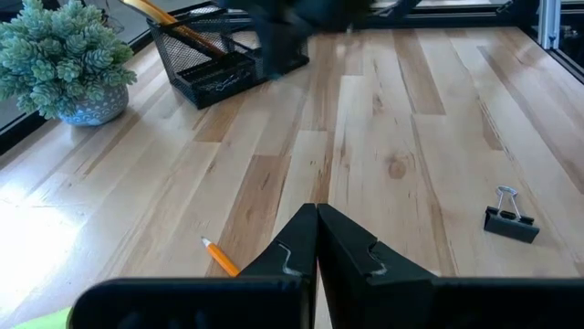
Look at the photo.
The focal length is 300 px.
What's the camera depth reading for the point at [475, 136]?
32.6 centimetres
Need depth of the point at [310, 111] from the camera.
38.5 centimetres
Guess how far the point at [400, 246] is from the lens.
23.4 centimetres
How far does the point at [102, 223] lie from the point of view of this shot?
27.3 centimetres
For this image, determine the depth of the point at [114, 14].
349.7 centimetres
